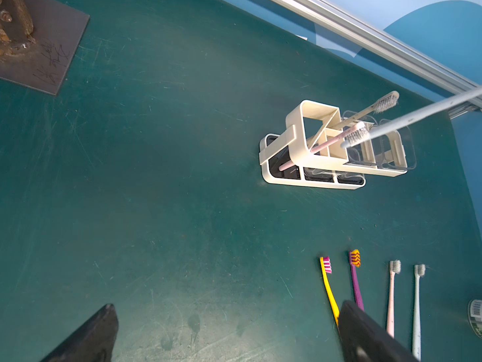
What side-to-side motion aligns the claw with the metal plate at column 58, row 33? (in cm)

Left: 23.8 cm

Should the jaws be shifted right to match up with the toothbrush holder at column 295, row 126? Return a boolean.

True

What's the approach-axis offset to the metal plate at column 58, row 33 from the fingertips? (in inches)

12.1 in

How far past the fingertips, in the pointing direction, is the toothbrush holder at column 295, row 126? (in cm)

23.7 cm

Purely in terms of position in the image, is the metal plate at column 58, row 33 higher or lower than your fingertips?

Higher

